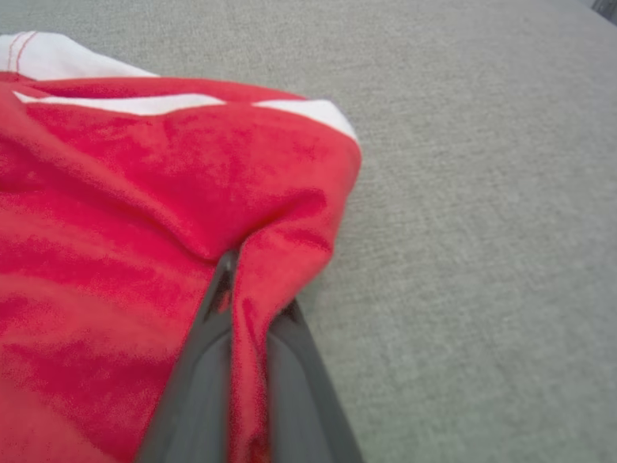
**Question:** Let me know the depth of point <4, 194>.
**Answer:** 10.9 cm

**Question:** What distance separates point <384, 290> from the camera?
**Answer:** 11.6 cm

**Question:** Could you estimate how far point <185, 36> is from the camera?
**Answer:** 18.9 cm

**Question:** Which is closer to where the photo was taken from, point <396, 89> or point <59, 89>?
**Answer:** Point <59, 89>

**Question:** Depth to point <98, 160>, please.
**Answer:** 10.8 cm

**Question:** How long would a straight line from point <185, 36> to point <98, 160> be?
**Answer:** 11.1 cm

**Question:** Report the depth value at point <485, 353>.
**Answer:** 10.9 cm

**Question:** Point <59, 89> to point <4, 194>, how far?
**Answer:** 4.0 cm

